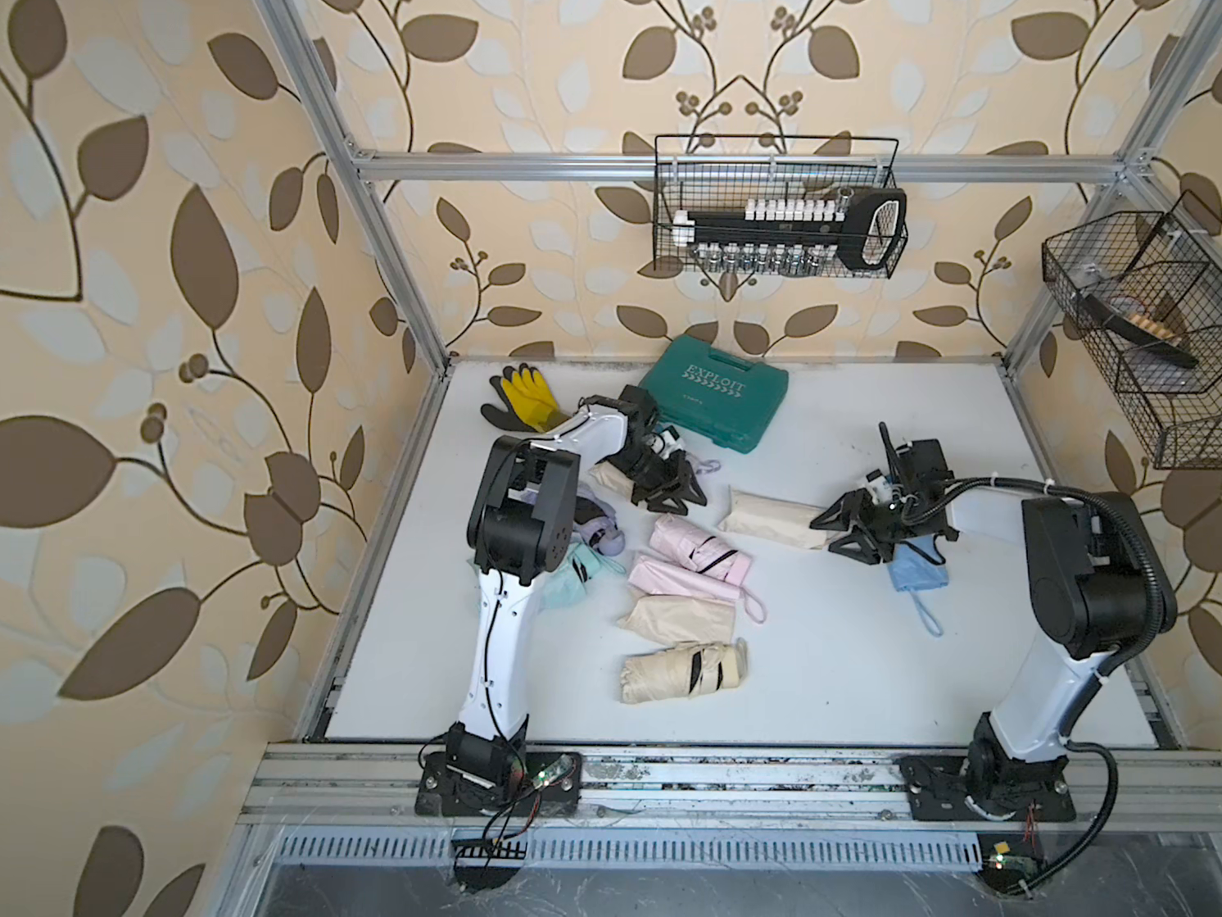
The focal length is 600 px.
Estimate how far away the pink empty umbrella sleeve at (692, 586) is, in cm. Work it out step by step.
Real span ≈ 20.1 cm
Endpoints: (628, 570), (757, 601)
Apparent span = √((757 - 628)² + (601 - 570)²) = 133 px
Distance = focal length × real span / apparent span = 600 × 20.1 / 133 = 90.7 cm
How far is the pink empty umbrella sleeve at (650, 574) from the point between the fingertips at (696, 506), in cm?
14.8
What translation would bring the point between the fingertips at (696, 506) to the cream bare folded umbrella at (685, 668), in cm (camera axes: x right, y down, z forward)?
-1.7, 18.8, -19.5
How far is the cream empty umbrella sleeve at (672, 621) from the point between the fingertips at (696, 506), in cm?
20.0
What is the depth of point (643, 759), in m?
0.785
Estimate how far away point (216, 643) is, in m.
0.692
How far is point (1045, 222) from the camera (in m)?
1.022
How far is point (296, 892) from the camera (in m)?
0.692
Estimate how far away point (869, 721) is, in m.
0.818
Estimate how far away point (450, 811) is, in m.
0.730
